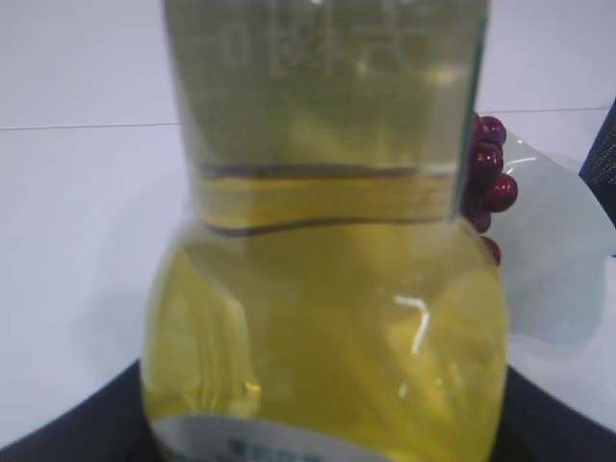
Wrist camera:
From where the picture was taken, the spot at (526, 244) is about 27.2cm away.
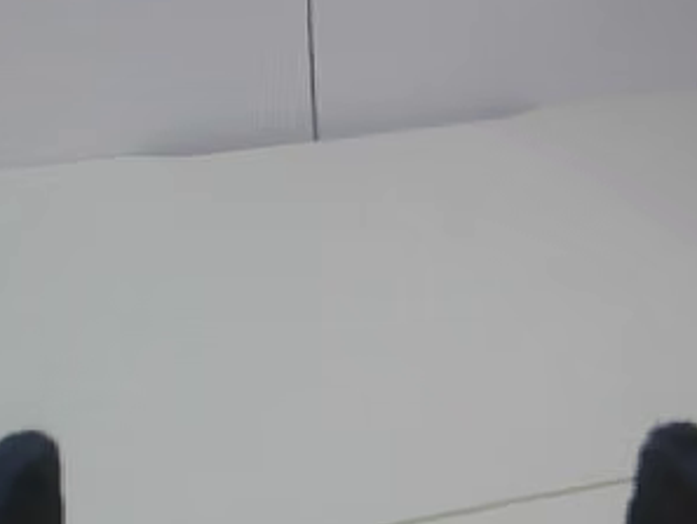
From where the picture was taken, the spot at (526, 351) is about 66.6cm away.
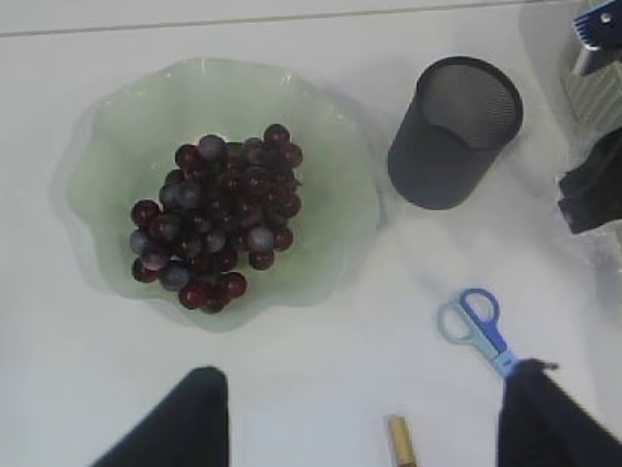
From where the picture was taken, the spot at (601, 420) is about 56.8cm away.
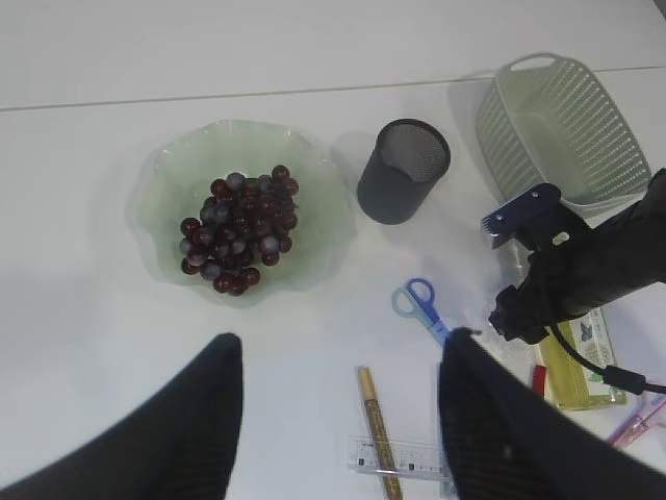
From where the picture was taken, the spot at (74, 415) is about 48.0cm away.
